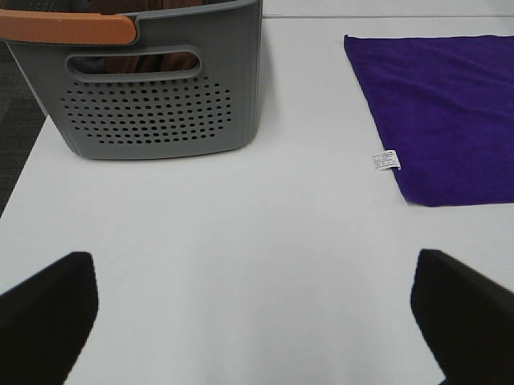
Q: Q: lateral offset of the grey perforated basket at (x=195, y=111) from the end effector's fingertips.
A: left 58 millimeters B: right 58 millimeters
A: A
Q: Looking at the wrist camera feed, what's the up/down separation between the orange handle at (x=20, y=26) and the gripper's pointing line?
A: up 70 millimeters B: down 70 millimeters
A: A
Q: Lateral offset direction of the orange handle at (x=20, y=26) relative to the TCP: left or right?
A: right B: left
A: B
Q: How far must the end effector move forward until its tips are level with the grey perforated basket at (x=195, y=111)?
A: 161 millimeters B: 598 millimeters C: 84 millimeters D: 310 millimeters
A: D
Q: Approach-axis distance from fingertips to the orange handle at (x=20, y=26), please.
A: 102 millimeters B: 157 millimeters C: 66 millimeters D: 242 millimeters
A: D
